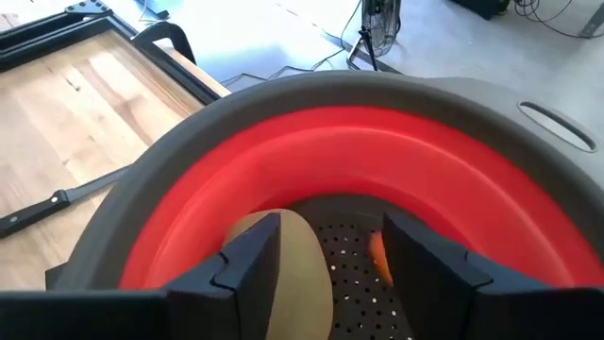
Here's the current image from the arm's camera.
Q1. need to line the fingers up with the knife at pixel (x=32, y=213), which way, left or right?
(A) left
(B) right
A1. A

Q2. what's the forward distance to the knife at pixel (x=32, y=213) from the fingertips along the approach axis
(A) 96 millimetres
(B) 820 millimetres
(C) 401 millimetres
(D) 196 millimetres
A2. D

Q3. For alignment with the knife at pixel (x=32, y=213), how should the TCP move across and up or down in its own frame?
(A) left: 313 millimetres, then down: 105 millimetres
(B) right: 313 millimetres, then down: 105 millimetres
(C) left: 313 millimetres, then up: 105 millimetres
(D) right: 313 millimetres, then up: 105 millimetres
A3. A

